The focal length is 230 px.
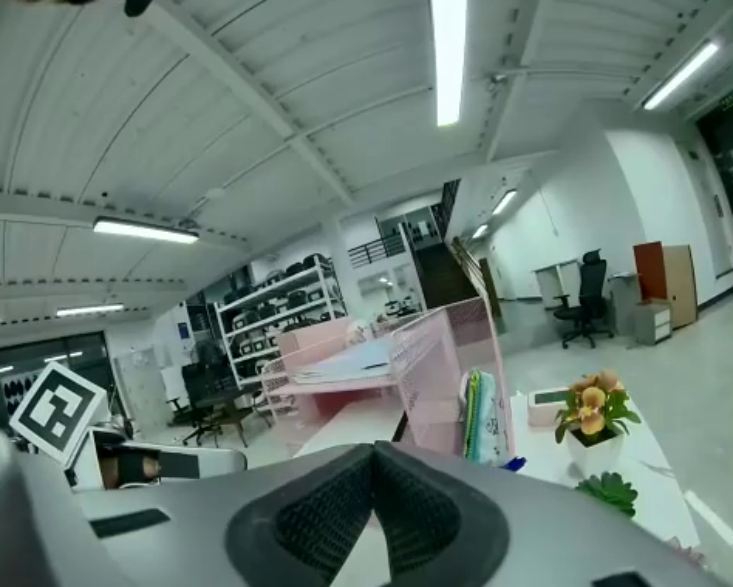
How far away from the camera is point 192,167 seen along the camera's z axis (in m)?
1.917

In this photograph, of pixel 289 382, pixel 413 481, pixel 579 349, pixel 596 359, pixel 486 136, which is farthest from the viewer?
pixel 486 136

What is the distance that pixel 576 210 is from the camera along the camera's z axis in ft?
9.035

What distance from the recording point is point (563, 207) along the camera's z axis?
303.3cm

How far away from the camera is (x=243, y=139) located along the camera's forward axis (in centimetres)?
187.7

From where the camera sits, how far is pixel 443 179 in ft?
10.253

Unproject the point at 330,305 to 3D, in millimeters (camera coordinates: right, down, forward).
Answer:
(-477, 147, 3042)

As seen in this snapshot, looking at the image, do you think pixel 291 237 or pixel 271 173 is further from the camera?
pixel 291 237

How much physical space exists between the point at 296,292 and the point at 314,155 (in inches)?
72.92

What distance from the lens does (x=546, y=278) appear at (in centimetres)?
348.6

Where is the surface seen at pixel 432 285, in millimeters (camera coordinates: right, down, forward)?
(1498, -213, 5234)

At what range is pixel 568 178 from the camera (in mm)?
2698

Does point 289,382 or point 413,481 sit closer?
point 413,481

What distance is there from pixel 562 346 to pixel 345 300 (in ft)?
10.000

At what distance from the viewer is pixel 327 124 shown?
1928 mm

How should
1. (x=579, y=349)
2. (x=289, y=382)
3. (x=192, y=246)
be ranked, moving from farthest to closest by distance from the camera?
(x=192, y=246)
(x=579, y=349)
(x=289, y=382)

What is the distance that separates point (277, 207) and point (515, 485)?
372.7cm

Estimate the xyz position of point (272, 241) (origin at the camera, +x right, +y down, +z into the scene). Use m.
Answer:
(-1.561, -0.888, 3.808)

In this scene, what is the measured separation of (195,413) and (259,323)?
69.01 inches

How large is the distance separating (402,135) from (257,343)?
3.540 m

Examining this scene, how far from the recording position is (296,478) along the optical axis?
0.211ft

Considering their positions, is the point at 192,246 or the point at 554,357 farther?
the point at 192,246

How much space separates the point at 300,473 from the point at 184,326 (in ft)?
20.389
